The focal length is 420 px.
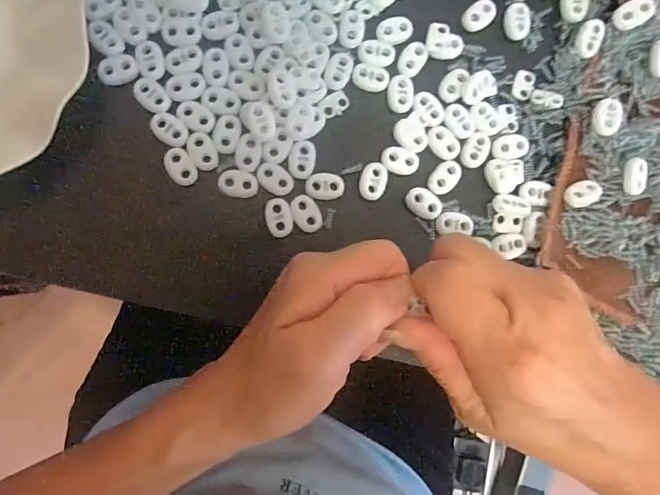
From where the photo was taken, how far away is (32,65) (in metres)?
0.218

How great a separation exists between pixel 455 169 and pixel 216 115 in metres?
0.147

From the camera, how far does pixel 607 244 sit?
0.282 meters

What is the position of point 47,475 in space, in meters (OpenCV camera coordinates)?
(-0.145, 0.117, 0.206)

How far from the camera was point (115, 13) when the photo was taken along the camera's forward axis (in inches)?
9.12

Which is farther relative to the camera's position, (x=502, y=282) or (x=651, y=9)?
(x=651, y=9)

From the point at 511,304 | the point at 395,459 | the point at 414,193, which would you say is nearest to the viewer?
the point at 511,304

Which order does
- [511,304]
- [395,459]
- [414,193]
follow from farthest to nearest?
[395,459], [414,193], [511,304]

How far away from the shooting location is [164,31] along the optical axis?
0.238m

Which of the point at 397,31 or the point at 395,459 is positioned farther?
the point at 395,459

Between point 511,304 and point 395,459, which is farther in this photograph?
point 395,459

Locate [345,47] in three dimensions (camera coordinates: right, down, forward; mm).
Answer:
(8, -122, 261)

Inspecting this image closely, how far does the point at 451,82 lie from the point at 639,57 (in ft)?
0.414

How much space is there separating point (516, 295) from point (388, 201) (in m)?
0.102

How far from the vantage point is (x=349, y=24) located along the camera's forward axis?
10.26 inches

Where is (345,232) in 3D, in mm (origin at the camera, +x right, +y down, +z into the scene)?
(8, -9, 254)

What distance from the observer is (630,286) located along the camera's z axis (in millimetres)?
285

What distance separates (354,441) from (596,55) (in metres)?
0.336

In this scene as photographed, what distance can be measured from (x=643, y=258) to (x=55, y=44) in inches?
14.51

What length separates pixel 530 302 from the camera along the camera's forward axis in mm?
177

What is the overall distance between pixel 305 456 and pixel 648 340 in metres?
0.237

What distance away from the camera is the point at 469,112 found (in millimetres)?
272

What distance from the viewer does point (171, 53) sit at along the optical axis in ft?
0.779
